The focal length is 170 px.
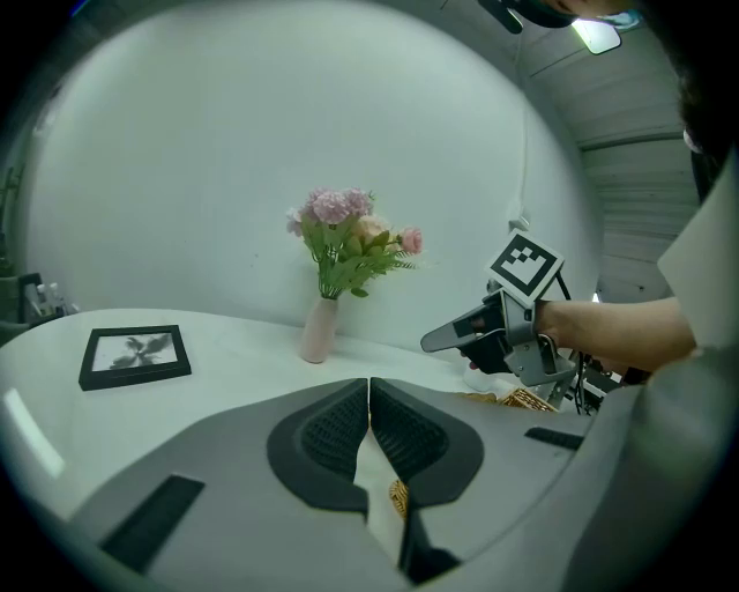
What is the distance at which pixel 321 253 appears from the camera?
28.4cm

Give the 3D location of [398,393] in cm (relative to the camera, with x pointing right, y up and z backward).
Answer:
(1.5, -5.3, -8.6)

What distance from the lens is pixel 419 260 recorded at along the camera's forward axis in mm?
495

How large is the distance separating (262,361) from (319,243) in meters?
0.227

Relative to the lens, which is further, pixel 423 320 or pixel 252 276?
pixel 423 320

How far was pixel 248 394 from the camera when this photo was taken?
0.193 metres

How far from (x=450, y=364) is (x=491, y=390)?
0.486ft

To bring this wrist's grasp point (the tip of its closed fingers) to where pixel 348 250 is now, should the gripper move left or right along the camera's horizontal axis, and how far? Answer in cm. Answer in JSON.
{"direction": "left", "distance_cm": 4.3}

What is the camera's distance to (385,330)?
0.513 m

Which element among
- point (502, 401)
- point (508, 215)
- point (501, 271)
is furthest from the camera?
point (508, 215)

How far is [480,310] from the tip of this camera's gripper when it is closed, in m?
0.145

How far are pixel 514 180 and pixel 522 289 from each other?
2.516 feet

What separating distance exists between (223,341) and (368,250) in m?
0.316

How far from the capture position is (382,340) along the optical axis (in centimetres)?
51.9

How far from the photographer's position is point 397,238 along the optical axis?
0.964 feet

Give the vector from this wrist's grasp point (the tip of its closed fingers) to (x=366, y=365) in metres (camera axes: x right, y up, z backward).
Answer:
(-0.017, -0.109, -0.270)

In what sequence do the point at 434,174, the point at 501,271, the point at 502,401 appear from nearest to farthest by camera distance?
the point at 501,271, the point at 502,401, the point at 434,174

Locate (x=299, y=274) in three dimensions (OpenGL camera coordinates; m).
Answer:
(-0.179, 0.050, -0.421)

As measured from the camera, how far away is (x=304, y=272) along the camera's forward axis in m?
0.423

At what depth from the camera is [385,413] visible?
0.088 meters

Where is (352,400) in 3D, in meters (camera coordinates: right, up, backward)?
(-0.010, -0.059, -0.088)

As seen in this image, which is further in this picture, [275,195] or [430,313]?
[430,313]

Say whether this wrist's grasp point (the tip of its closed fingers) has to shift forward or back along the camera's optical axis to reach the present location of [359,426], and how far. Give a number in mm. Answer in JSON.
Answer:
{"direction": "back", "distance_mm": 18}

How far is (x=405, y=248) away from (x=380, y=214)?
216 millimetres

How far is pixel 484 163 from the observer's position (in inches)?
18.93

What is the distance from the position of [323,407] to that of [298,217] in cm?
26.5
